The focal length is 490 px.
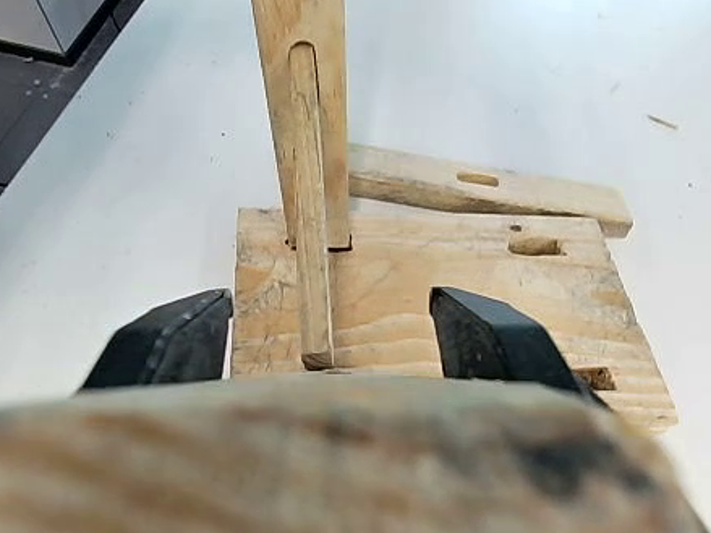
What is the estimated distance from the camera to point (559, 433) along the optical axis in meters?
0.062

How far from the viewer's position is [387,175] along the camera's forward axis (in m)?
0.323

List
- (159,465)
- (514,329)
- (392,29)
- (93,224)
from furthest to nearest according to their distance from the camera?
(392,29), (93,224), (514,329), (159,465)

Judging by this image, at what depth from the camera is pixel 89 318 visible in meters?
0.270

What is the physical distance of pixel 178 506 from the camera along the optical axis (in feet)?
0.172

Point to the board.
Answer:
[462,253]

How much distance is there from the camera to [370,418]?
0.205ft

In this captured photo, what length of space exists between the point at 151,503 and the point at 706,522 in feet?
1.055

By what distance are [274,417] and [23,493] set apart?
3.0 cm

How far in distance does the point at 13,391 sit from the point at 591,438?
0.913ft

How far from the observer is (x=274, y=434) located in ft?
0.196

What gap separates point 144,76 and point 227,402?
0.397 metres

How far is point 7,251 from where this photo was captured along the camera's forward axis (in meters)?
0.284

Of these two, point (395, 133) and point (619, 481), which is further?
point (395, 133)

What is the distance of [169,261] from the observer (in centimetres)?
30.0

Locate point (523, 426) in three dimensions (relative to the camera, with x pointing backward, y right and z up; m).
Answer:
(-0.063, 0.021, -0.020)

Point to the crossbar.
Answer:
[310, 206]

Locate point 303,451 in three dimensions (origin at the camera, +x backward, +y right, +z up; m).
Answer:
(-0.059, -0.006, -0.023)
